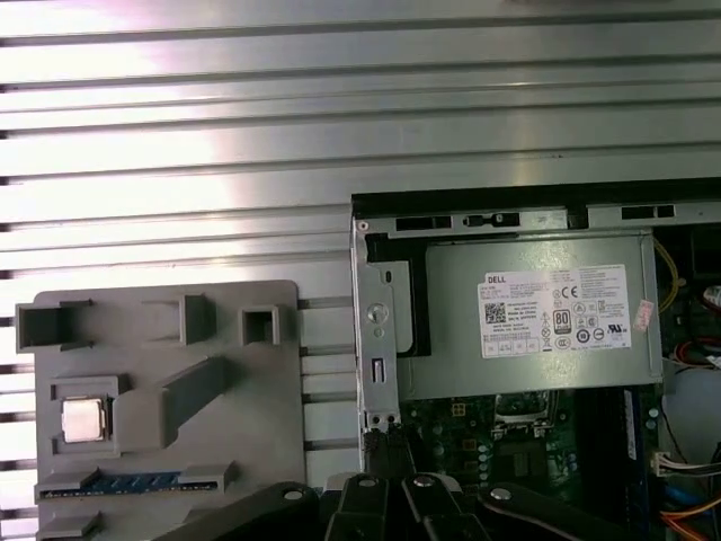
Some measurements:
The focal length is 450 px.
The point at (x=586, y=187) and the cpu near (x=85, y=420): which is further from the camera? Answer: The cpu near (x=85, y=420) is further.
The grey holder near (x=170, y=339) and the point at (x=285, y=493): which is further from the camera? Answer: The grey holder near (x=170, y=339) is further.
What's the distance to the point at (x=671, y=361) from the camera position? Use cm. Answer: About 37.1 centimetres from the camera.
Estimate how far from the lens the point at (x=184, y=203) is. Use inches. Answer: It's about 14.9 inches away.
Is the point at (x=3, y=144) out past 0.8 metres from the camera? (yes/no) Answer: No.
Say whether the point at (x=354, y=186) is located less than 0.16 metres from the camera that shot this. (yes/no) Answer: No.
